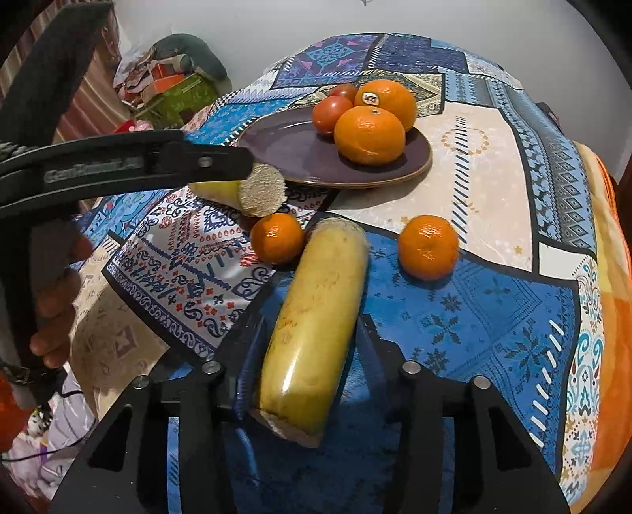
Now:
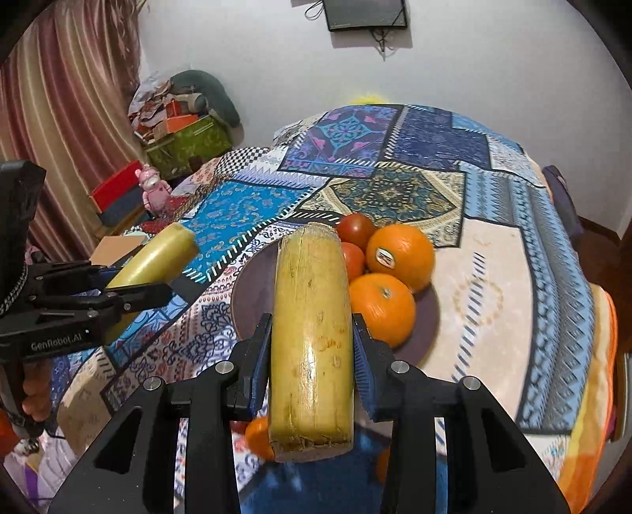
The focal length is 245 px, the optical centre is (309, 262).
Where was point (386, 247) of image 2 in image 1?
[371, 91]
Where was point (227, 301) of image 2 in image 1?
hidden
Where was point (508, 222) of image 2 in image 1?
[487, 105]
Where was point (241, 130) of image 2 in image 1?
[228, 83]
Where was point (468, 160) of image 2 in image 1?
[446, 66]
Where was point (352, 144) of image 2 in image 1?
[338, 62]
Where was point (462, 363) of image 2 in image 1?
[460, 180]
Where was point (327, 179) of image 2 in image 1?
[316, 87]
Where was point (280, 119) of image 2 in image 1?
[267, 67]
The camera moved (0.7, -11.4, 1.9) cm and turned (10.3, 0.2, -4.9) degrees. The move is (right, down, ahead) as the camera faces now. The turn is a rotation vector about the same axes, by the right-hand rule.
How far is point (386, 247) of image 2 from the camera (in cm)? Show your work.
Same point in image 1: (371, 91)
Lens distortion: too large to triangulate
Depth by eye ~ 20.1 cm
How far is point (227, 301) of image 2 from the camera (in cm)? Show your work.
Same point in image 1: hidden, so can't triangulate
Depth by eye ~ 24.8 cm
